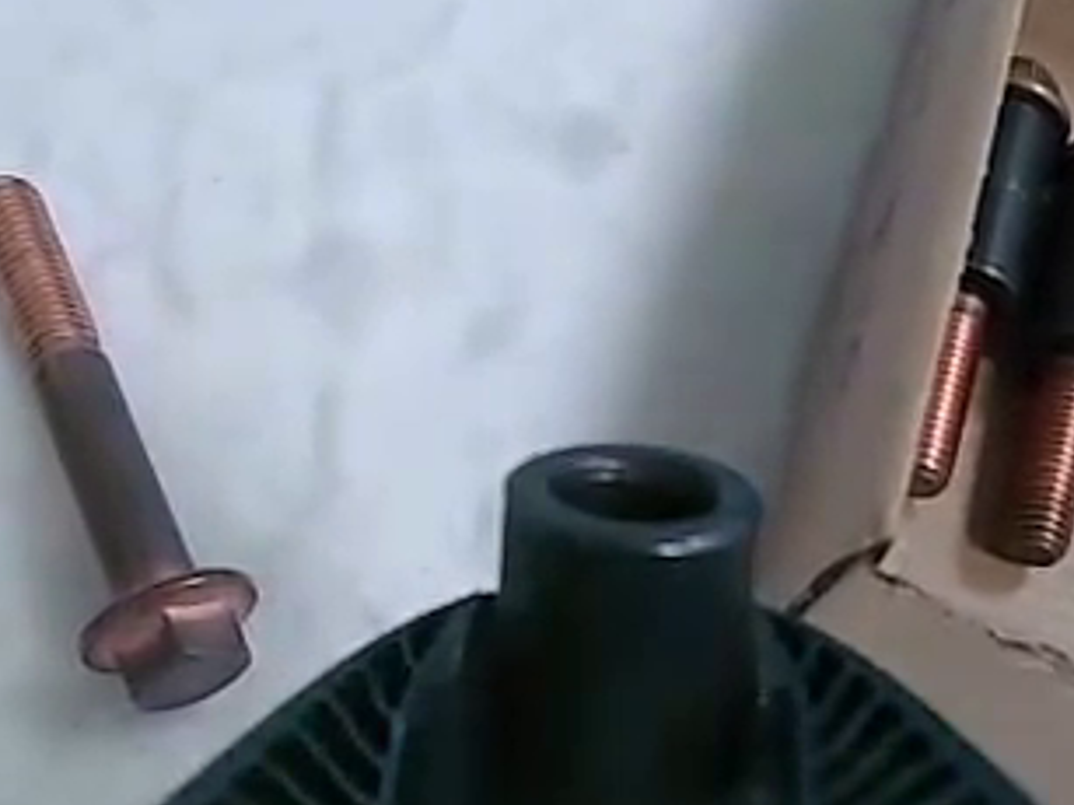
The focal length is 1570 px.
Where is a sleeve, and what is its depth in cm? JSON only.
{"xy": [627, 782], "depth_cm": 11.9}
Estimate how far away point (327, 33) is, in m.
0.25
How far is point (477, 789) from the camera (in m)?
0.12
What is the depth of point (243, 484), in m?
0.21
